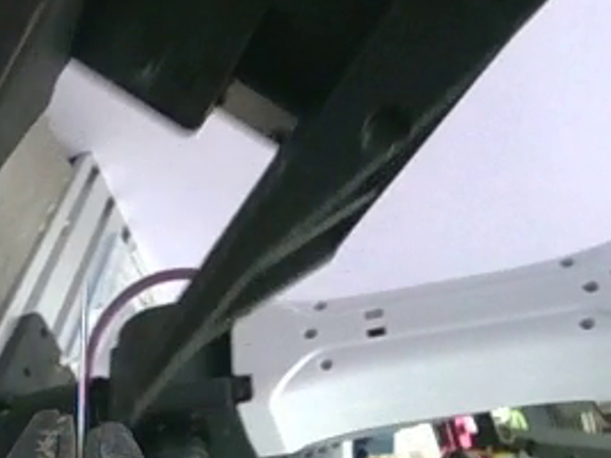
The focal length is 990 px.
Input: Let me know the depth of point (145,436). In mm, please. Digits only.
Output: 452
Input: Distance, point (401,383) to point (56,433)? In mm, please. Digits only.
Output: 340
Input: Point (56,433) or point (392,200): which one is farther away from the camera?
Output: point (392,200)
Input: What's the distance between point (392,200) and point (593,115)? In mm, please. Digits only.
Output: 147
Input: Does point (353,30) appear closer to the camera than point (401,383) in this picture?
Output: Yep.
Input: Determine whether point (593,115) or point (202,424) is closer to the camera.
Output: point (202,424)
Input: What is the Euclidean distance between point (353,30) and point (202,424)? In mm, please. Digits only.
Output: 278
